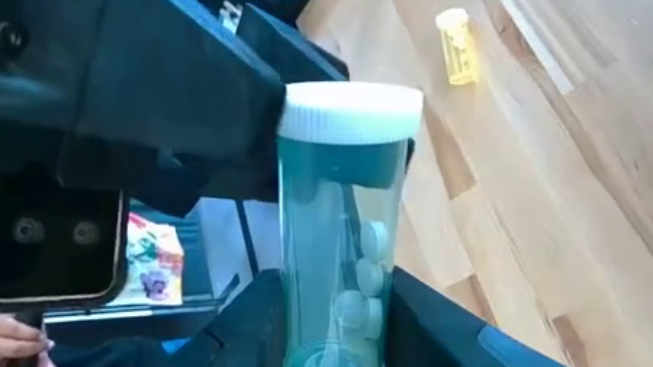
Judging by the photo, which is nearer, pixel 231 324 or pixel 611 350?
pixel 231 324

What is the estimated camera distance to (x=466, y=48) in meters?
0.438

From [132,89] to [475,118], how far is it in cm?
37.9

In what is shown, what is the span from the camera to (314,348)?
94 mm

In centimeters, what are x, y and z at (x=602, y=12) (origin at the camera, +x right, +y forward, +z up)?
(19.6, 35.6, 12.2)

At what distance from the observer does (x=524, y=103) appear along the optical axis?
1.295ft

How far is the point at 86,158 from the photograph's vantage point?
0.102m

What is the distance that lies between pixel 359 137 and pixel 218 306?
257.8 centimetres

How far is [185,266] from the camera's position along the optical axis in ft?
8.143

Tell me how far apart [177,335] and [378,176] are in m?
2.529

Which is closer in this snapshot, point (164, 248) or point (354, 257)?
point (354, 257)

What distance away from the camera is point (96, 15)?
8.7 cm

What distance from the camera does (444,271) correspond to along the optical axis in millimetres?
439

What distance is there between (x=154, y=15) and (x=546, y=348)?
374mm

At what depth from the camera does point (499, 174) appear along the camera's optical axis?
0.405 metres

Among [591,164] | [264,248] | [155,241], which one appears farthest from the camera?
[155,241]

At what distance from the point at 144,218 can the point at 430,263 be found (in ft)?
7.231

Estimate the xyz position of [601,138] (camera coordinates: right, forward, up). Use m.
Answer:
(0.193, 0.348, 0.031)

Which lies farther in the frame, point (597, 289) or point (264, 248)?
point (264, 248)

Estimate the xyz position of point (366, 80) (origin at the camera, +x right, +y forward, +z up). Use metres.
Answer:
(0.044, 0.540, 0.115)

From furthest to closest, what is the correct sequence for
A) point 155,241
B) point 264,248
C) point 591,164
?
point 155,241, point 264,248, point 591,164

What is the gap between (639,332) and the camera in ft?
1.044

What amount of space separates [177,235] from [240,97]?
257.7 cm
